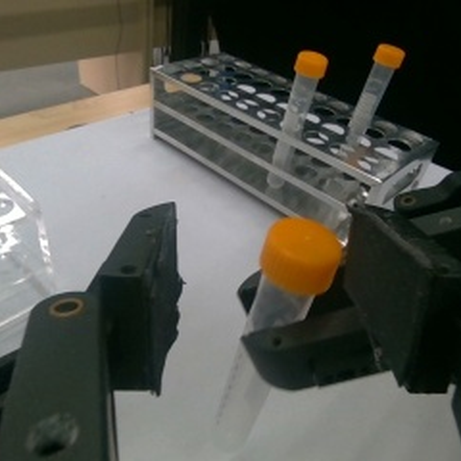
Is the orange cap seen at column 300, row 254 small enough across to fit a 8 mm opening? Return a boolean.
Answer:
false
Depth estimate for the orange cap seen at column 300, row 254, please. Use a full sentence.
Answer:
Relative to the camera, the orange cap seen at column 300, row 254 sits at a depth of 109 mm.
